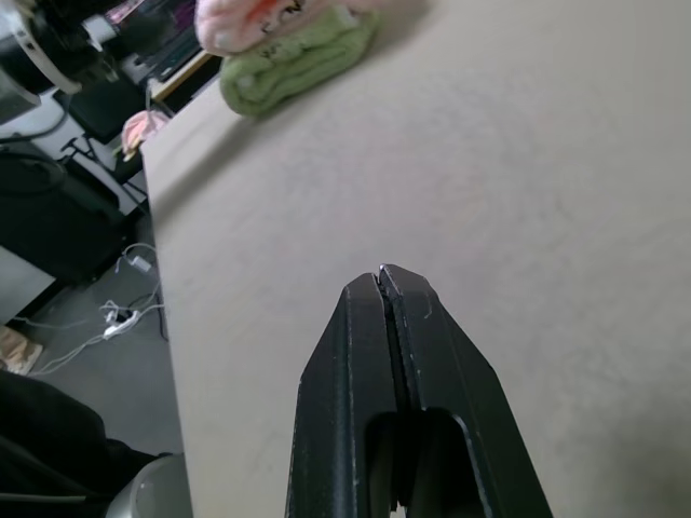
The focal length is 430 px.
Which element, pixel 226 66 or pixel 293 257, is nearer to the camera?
pixel 293 257

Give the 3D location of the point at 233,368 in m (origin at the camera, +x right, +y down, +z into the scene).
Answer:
(-0.053, 0.056, 0.215)

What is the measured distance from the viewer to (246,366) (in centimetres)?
21.0

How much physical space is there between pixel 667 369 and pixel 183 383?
0.21 meters

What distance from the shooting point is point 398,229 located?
0.21m

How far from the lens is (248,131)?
1.368 ft

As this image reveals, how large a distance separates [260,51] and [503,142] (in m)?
0.26

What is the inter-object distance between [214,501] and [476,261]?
144mm

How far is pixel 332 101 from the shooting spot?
1.146 feet

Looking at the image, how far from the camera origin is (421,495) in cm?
6.2

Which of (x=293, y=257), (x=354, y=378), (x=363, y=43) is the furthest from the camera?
(x=363, y=43)

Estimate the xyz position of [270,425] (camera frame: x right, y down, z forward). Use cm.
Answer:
(-2.9, 7.1, 17.9)

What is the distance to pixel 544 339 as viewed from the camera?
0.448 feet

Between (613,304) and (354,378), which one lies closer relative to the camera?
(354,378)

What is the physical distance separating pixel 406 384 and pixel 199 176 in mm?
394

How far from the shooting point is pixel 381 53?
35.6cm

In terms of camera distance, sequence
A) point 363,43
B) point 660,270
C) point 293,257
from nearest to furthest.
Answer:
point 660,270, point 293,257, point 363,43

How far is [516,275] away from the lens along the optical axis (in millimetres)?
156

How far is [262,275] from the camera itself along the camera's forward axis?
0.25m

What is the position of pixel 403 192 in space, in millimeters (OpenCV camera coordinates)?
(33, -34, 223)

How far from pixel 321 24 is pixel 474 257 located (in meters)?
0.29

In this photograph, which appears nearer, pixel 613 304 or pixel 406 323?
pixel 406 323

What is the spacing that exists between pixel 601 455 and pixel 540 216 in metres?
0.09
